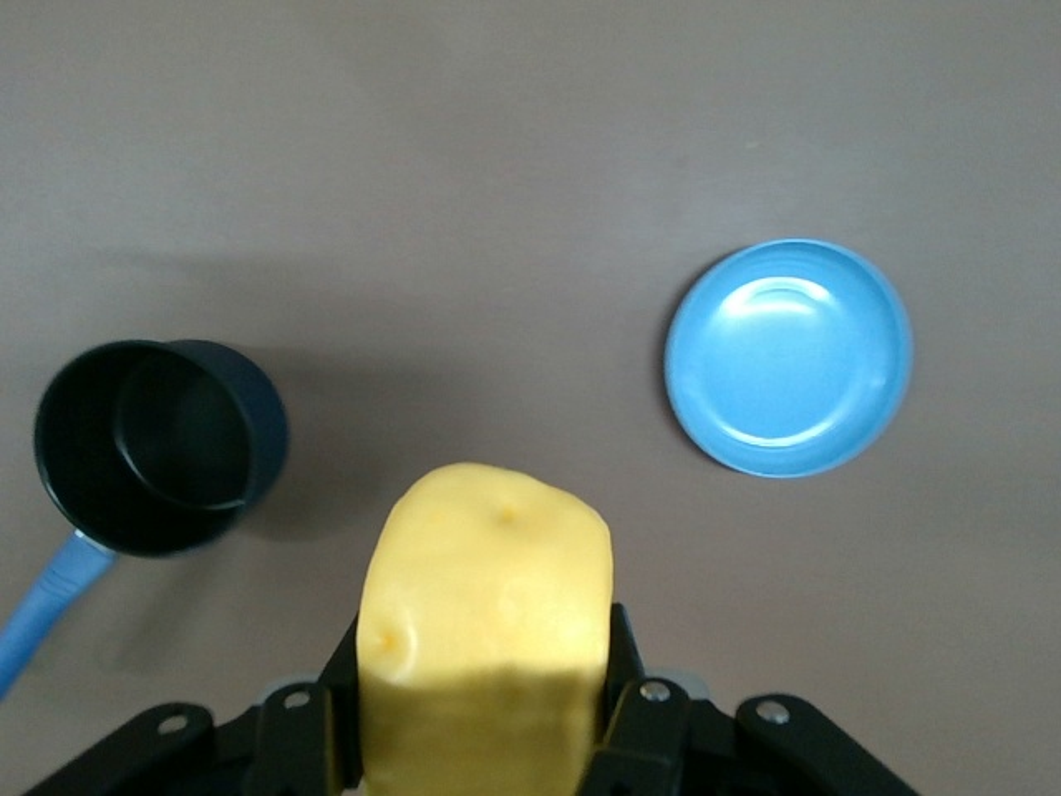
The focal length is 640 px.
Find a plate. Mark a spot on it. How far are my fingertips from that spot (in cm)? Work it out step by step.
Where the fingertips would meet: at (491, 634), depth ≈ 16.4 cm
Plate: at (789, 347), depth ≈ 53.9 cm
Forward = object depth - fingertip depth = 53.9 - 16.4 = 37.5 cm
Right of the fingertips ≈ 22.6 cm
Down from the fingertips ≈ -10.5 cm
Distance = √(forward² + right² + down²) = √(37.5² + 22.6² + (-10.5)²) = 45.0 cm
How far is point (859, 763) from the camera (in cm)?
9.4
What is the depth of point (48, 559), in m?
0.583
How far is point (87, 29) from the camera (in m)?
0.513
